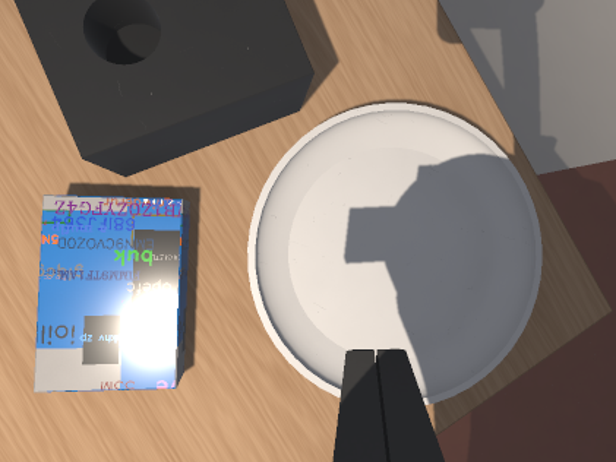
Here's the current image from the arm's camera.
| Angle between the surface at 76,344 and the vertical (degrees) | 90 |
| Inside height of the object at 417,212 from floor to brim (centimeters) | 1.6 |
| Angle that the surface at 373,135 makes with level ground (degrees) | 25 |
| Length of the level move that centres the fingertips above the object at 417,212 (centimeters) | 6.4 |
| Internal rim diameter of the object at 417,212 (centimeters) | 17.5 |
